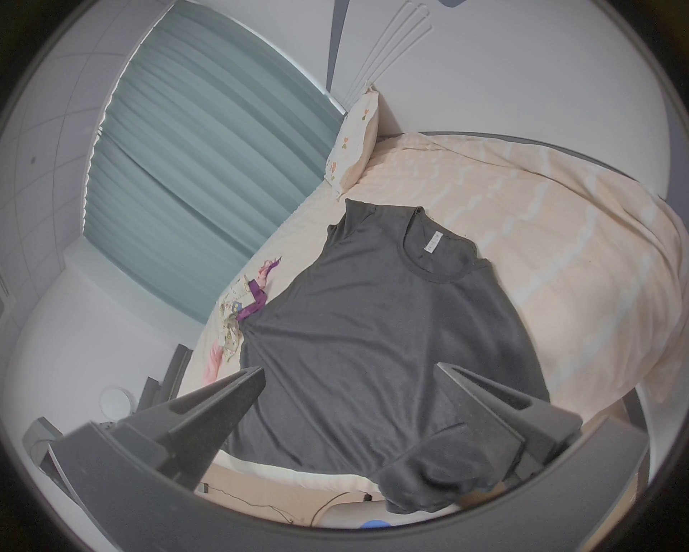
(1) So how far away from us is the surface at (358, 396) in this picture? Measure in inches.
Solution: 7.5 in
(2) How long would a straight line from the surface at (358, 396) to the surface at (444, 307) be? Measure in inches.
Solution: 5.4 in
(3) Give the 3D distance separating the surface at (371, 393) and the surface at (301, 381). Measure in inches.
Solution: 5.3 in
